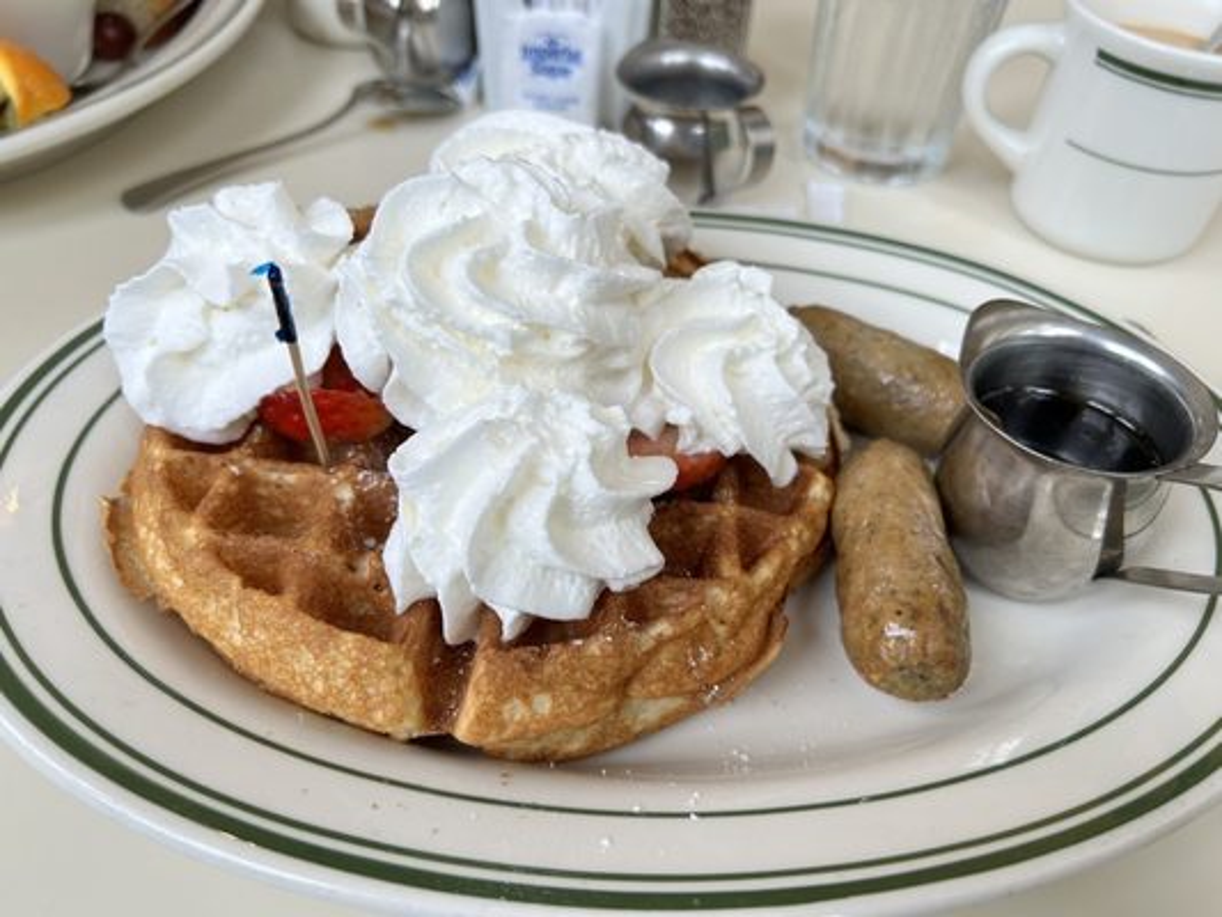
| distance the waffle at (x=395, y=668) to the swirled whipped cream peak at (x=491, y=292) | 9.5 cm |
| lens-to-browned sausage at (x=897, y=576) distance | 43.1 cm |
| the blue plastic pick at (x=294, y=354) observed depth | 42.4 cm |
| the waffle at (x=395, y=668) distance from viewpoint | 40.5 cm |
| Euclidean distance the browned sausage at (x=897, y=576) to the dark syrup in pitcher at (x=1071, y=429) | 8.1 cm |
| depth of the swirled whipped cream peak at (x=491, y=292) | 43.0 cm |
| the dark syrup in pitcher at (x=1071, y=429) depth (from camera) | 47.8 cm |
